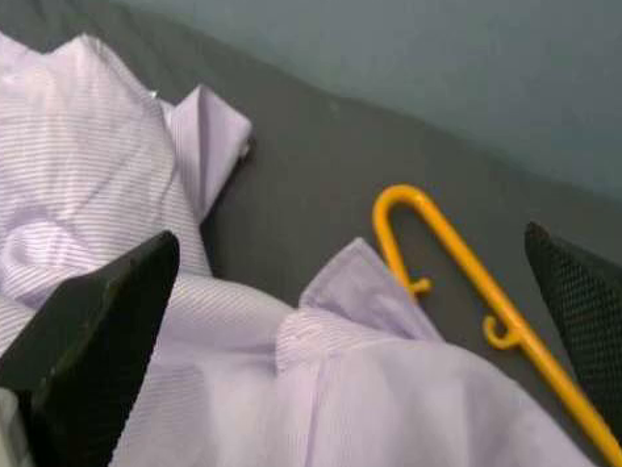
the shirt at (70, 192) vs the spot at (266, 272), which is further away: spot at (266, 272)
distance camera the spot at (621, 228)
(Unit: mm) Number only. 384
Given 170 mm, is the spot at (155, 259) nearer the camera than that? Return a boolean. True
